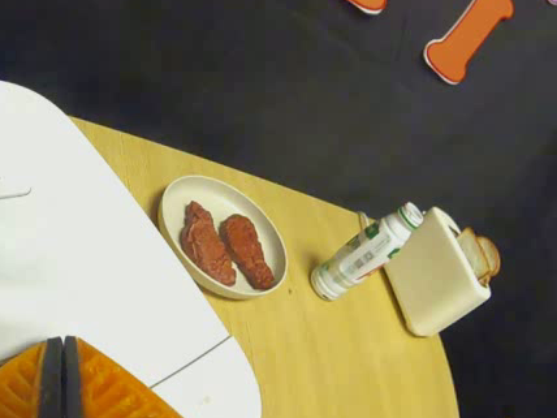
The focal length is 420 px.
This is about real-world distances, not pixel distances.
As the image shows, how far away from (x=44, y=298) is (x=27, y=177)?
0.249 ft

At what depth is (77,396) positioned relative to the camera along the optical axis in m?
0.101

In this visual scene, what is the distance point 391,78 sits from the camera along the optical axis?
0.753 metres

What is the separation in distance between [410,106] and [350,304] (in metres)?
0.449

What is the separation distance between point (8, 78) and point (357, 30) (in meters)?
0.593

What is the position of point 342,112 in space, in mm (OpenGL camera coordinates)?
(134, 194, -774)

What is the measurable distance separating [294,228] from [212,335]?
0.538m

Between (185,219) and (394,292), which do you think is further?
(394,292)

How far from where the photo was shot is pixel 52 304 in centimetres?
14.7

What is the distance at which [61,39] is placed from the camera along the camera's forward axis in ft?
1.654

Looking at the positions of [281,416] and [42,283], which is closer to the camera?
[42,283]

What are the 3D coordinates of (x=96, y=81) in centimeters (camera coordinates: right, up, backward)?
(-27.0, 23.0, -57.5)

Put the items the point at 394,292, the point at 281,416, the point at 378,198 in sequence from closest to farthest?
the point at 281,416 < the point at 394,292 < the point at 378,198

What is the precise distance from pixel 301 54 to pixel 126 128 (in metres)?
0.333

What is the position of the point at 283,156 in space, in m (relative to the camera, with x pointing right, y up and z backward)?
(0.011, 0.111, -0.811)

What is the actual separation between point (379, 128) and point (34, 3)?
2.222 feet

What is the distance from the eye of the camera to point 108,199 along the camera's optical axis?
199mm

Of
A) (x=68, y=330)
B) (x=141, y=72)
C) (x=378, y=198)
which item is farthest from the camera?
(x=378, y=198)

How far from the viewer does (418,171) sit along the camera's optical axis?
3.208ft

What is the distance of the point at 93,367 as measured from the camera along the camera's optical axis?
0.391ft

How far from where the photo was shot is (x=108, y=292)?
0.166m

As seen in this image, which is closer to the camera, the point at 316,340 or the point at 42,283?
the point at 42,283

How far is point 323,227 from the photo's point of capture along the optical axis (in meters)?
0.790
